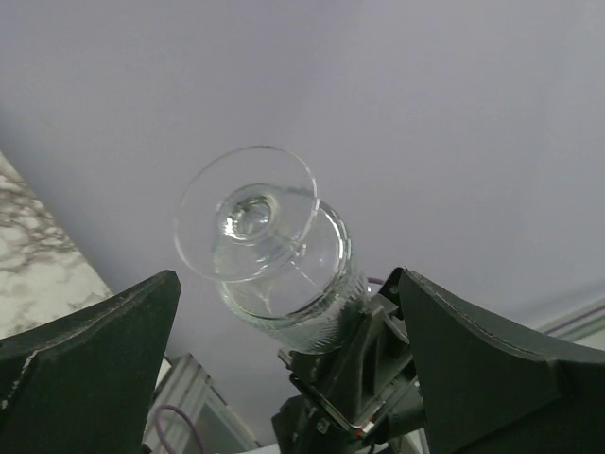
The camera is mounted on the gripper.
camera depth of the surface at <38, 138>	62.9 centimeters
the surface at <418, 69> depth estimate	54.2 centimeters
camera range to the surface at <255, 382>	75.9 centimeters
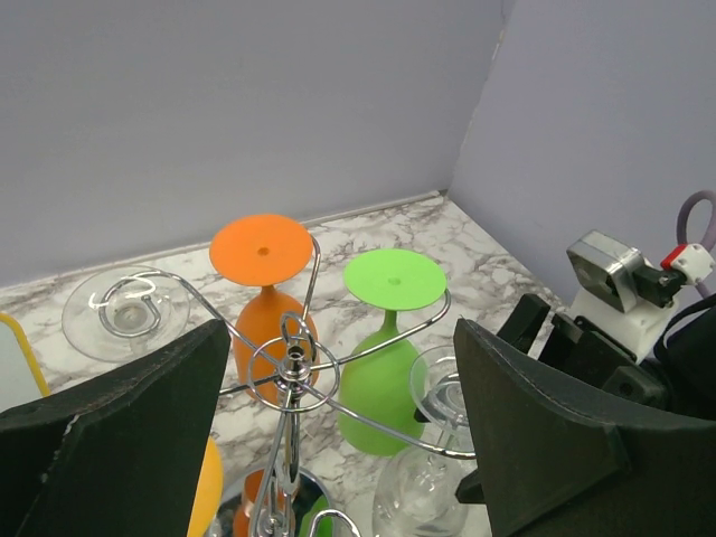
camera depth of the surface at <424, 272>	33.1 centimeters
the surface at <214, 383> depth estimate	13.5 centimeters
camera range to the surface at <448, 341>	73.6 centimeters
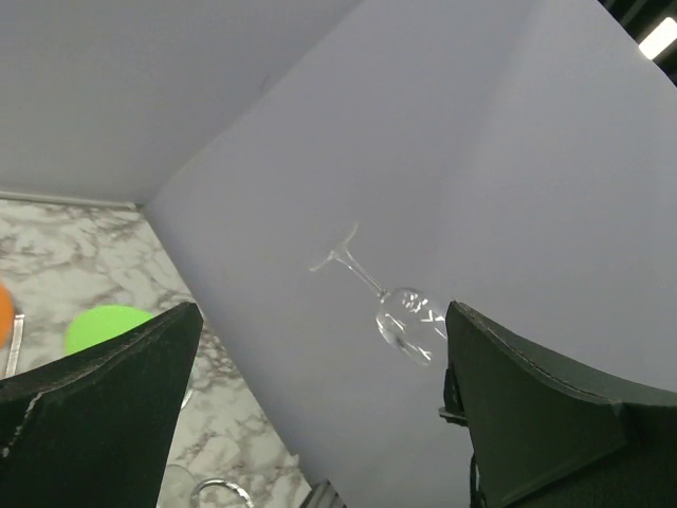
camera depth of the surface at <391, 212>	80.2 centimeters
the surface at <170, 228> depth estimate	96.5 centimeters
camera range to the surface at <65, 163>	70.8 centimeters
